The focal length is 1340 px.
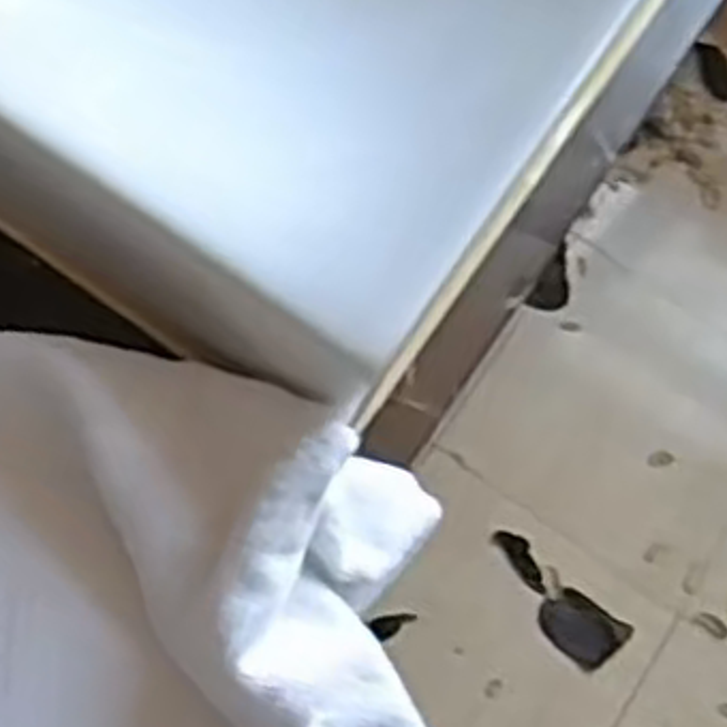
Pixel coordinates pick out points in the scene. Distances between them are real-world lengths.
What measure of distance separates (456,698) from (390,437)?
28.29 inches

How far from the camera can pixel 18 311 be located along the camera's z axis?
0.767 metres

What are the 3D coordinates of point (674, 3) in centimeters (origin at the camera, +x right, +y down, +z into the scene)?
(19.9, -23.3, 87.3)

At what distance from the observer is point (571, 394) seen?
152.8cm

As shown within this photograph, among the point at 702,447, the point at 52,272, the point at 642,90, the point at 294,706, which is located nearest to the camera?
the point at 294,706

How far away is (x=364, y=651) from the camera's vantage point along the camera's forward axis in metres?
0.673

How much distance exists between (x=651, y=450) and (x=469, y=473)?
20.2 centimetres

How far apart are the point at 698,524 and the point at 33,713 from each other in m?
0.970

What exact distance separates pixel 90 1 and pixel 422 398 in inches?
11.91

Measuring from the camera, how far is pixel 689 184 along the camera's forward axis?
162.6 centimetres

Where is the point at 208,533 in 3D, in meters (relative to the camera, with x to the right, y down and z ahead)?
(-0.076, 0.082, 0.657)

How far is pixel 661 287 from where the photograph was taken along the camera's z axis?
1579 mm

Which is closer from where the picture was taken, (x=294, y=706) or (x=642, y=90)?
(x=294, y=706)

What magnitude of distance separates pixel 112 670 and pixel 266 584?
0.322ft

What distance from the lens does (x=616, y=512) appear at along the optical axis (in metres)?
1.490

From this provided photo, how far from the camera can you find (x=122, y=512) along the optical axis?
0.675 metres

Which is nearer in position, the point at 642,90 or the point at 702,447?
the point at 642,90

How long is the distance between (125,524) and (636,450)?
0.935 meters

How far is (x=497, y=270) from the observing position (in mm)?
796

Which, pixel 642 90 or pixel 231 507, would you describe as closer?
pixel 231 507

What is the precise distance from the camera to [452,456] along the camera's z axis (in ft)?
4.872

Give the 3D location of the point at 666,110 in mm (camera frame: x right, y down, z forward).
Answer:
(361, -306, 1640)

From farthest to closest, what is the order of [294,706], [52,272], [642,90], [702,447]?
1. [702,447]
2. [642,90]
3. [52,272]
4. [294,706]
